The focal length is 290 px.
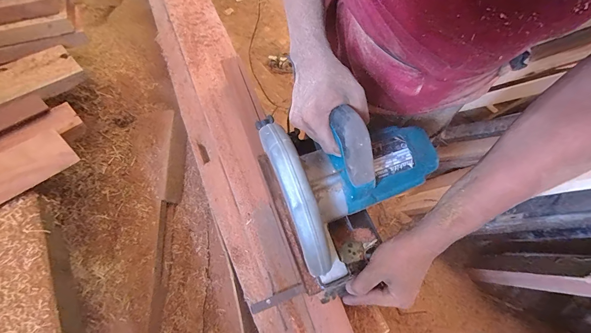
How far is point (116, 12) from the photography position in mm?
1434

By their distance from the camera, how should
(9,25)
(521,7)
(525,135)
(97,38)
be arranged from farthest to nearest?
(97,38) > (9,25) > (525,135) > (521,7)

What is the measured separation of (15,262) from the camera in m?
0.498

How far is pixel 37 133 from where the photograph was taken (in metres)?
0.571

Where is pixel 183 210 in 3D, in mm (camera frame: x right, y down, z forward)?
(-327, 129, 848)

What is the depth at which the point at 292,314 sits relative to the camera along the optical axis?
401 mm

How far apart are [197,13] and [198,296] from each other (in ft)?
2.510

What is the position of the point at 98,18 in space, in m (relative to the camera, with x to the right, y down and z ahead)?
(-0.978, -0.734, 1.441)

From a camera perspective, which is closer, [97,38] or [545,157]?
[545,157]

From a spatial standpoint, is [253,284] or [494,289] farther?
[494,289]

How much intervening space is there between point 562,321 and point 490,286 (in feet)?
0.821

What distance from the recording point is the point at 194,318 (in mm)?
761

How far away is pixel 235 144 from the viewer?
0.606 metres

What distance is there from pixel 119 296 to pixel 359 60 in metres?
0.792

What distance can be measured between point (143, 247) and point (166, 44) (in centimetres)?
57.1

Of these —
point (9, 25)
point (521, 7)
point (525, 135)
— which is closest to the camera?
point (521, 7)

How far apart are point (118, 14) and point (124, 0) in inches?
4.56

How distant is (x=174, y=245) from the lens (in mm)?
809

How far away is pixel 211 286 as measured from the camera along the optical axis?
0.769 meters

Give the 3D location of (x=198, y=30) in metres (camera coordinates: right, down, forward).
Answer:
(-0.257, -0.360, 0.771)

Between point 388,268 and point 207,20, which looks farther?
point 207,20

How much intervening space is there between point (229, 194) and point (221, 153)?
85 mm

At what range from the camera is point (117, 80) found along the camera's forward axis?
0.937 m
